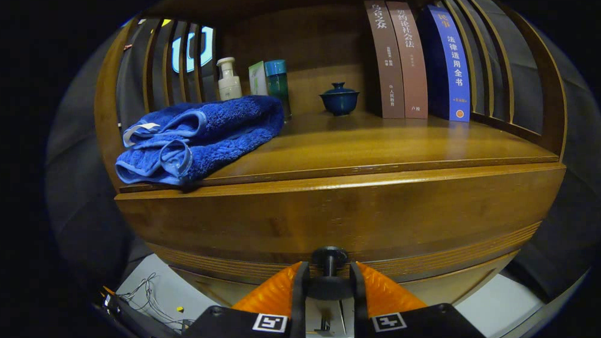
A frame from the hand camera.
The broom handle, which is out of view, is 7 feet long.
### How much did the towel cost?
The photo can't show what the towel cost.

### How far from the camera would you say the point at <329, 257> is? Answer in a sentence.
I'd estimate 11.9 centimeters.

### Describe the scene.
A curved wooden shelf holds a folded blue towel, a few bottles, a small dark lidded pot and some thick upright books. An orange-and-black gripper with square markers reaches in from the bottom edge, and the surroundings are dark.

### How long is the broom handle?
The broom handle is 7 feet long.

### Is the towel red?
No, it's blue.

